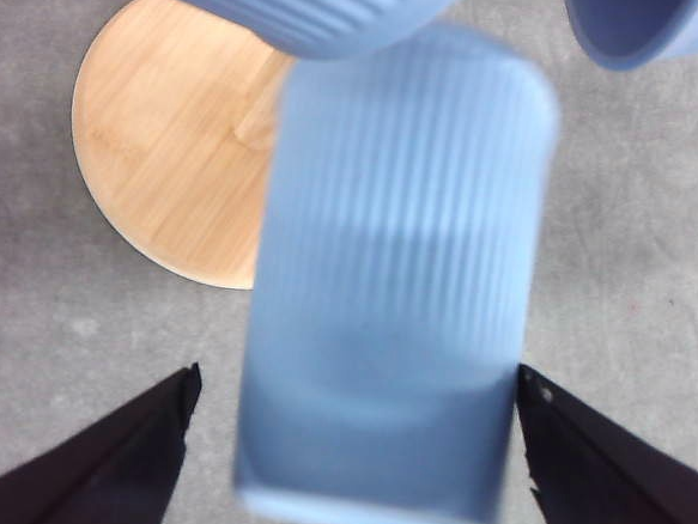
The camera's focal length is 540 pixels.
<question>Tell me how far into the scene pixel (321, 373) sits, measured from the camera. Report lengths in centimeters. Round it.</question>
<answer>12</answer>
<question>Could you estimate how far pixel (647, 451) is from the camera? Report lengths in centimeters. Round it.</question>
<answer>9</answer>
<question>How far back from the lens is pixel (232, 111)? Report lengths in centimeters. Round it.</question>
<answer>26</answer>
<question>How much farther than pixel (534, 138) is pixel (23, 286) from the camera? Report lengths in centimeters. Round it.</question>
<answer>11</answer>
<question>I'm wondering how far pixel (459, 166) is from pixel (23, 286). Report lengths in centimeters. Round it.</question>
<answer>20</answer>
